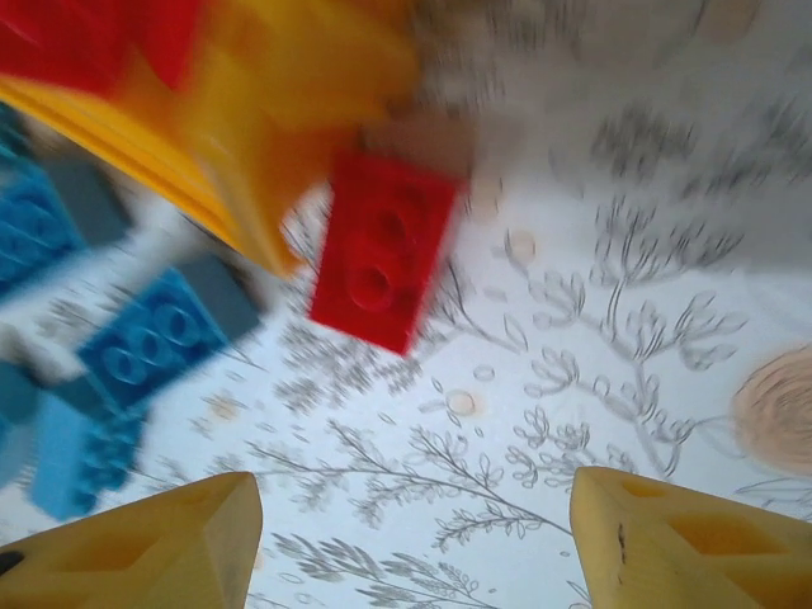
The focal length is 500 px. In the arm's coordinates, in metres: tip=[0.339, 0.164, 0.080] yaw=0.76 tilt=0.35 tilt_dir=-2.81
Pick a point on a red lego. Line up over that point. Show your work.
Red lego: pixel (390, 216)
Going straight down, the gripper lands at: (480, 357)
Error right in the picture ~ -0.022 m
Error up in the picture ~ 0.045 m
Picture right, in the arm's axes = (cos(yaw), sin(yaw)) = (cos(0.76), sin(0.76)) = (0.725, 0.689)
Picture up, in the arm's axes = (-sin(yaw), cos(yaw)) = (-0.689, 0.725)
Move = error right * picture right + error up * picture up = -0.022 * (0.725, 0.689) + 0.045 * (-0.689, 0.725) = (-0.047, 0.017) m
Target = tip + move = (0.339, 0.164) + (-0.047, 0.017) = (0.292, 0.181) m
Distance to move = sqrt((-0.047)**2 + 0.017**2) = 0.050 m
Lined up already (within 0.02 m)? 0.050 >= 0.02, so no
